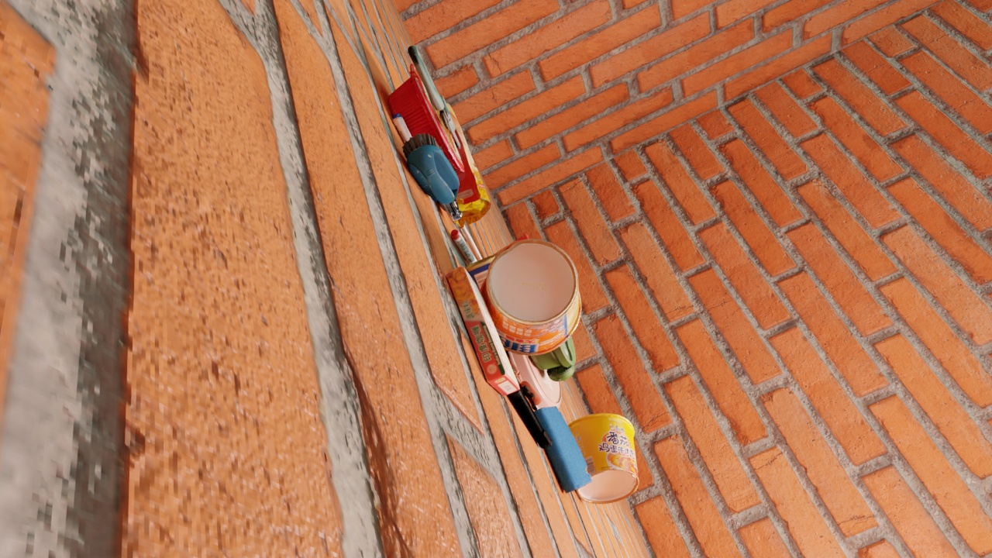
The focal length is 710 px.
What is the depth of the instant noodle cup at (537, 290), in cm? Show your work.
Edge pixels: (531, 239), (531, 355)
Physical span across the line of sight ≈ 16.0 cm
Span in pixels = 355 − 239 = 116 px
Distance from the camera = focal length × physical span / span in pixels = 710 × 16.0 / 116 = 97.9 cm
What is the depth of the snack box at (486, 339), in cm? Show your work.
Edge pixels: (455, 268), (507, 395)
Physical span across the line of sight ≈ 17.2 cm
Span in pixels = √((507 − 455)² + (395 − 268)²) = 137 px
Distance from the camera = focal length × physical span / span in pixels = 710 × 17.2 / 137 = 89.1 cm
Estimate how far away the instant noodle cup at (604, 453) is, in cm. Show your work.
Edge pixels: (604, 413), (604, 503)
Physical span across the line of sight ≈ 15.9 cm
Span in pixels = 503 − 413 = 90 px
Distance from the camera = focal length × physical span / span in pixels = 710 × 15.9 / 90 = 125.4 cm
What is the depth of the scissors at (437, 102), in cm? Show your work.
Edge pixels: (408, 47), (460, 146)
Physical span across the line of sight ≈ 17.8 cm
Span in pixels = √((460 − 408)² + (146 − 47)²) = 112 px
Distance from the camera = focal length × physical span / span in pixels = 710 × 17.8 / 112 = 112.8 cm
